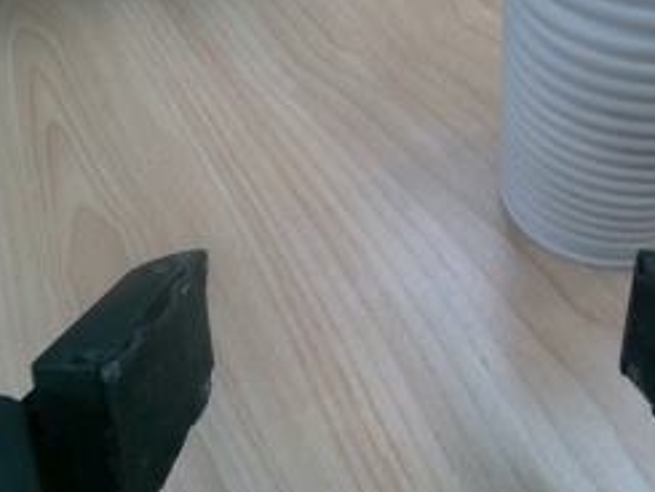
the spot at (413, 437) camera distance (millimetres)	158
depth at the spot at (388, 204) (millimetres)	203
the spot at (172, 199) camera range (millimetres)	228
Euclidean distance the spot at (413, 437) to the spot at (223, 180) (millimetres)	122
point-to-point distance the spot at (89, 84)–the spot at (172, 199) (millimetres)	94
depth difference (the spot at (89, 84) farther than the spot at (517, 370)) (millimetres)	119
the spot at (223, 180) depth (millimetres)	227
